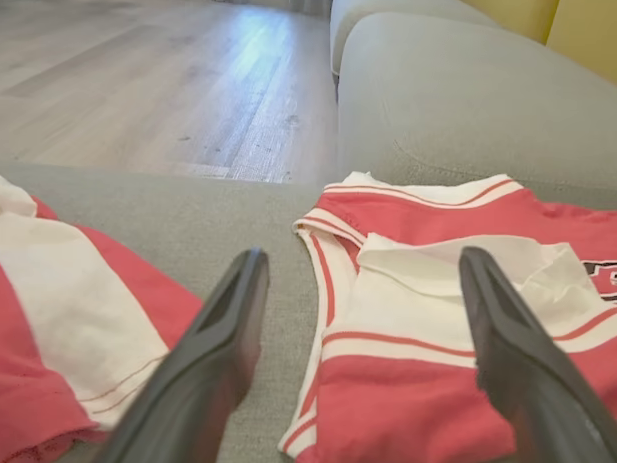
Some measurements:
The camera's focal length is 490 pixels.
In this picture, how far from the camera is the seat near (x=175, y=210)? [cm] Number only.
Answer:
31.8
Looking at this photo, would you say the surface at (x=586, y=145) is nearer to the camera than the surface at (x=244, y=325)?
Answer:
No
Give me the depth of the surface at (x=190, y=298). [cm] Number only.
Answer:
22.1
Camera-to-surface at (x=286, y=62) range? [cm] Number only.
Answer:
214.8
